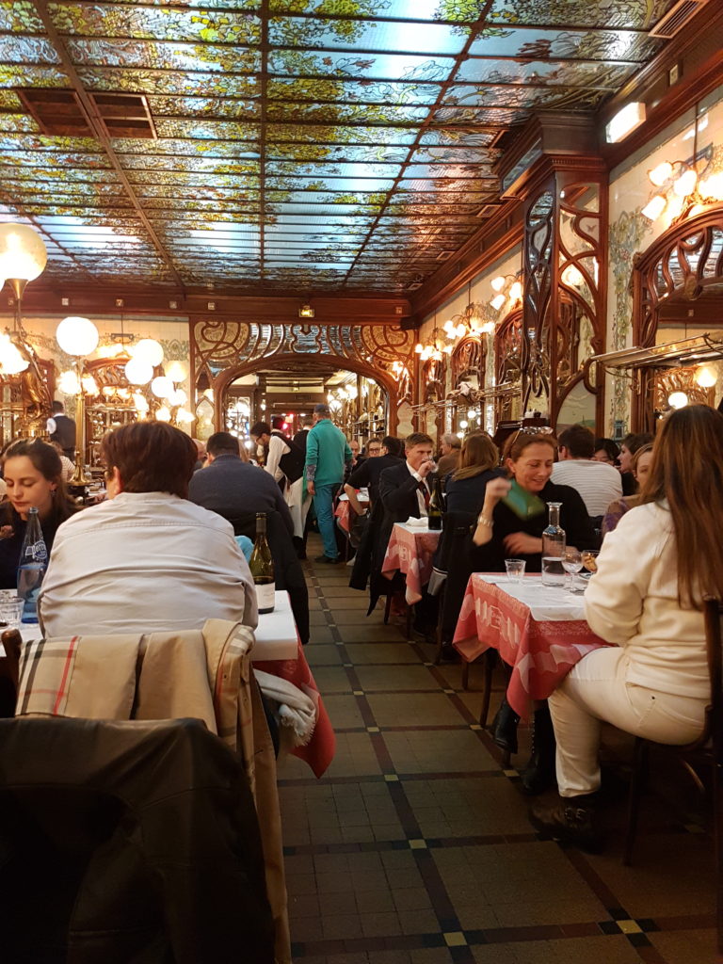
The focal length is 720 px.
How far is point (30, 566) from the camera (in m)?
2.027
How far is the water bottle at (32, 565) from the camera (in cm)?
207.0
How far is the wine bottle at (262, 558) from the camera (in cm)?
209.9
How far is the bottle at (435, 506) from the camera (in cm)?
419.0
